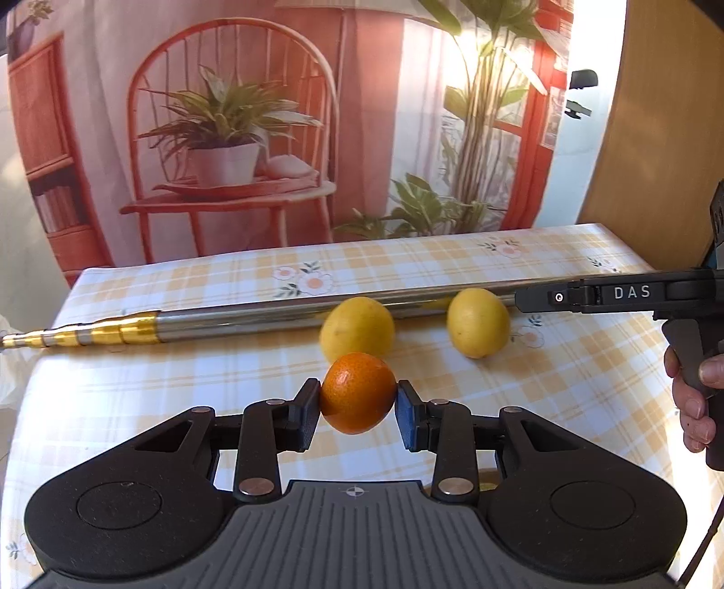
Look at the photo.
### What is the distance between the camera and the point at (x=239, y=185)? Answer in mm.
610 millimetres.

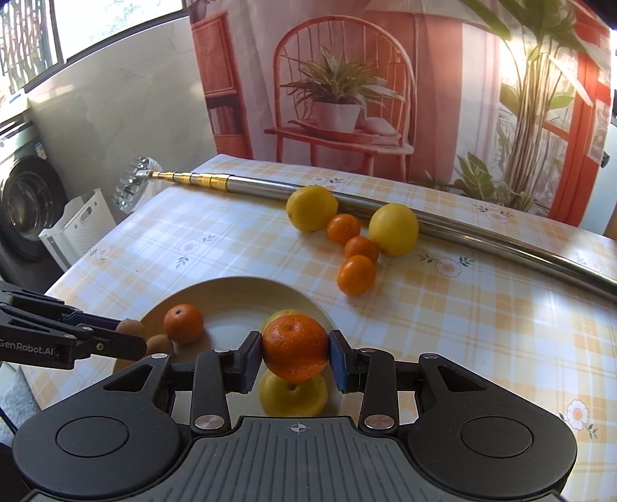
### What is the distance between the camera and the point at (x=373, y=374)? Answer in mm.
80 millimetres.

